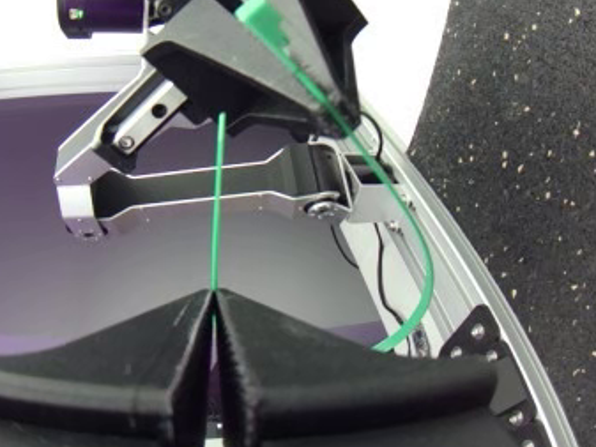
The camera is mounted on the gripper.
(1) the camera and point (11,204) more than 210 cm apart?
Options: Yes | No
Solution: No
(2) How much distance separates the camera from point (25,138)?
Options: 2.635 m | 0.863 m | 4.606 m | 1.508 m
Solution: 1.508 m
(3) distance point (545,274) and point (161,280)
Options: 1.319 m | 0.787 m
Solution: 1.319 m
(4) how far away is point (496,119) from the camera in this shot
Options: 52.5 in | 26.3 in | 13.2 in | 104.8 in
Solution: 13.2 in
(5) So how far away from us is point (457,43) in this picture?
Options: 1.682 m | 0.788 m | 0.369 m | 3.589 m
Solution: 0.369 m
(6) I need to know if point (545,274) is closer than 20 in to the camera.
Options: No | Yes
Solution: Yes
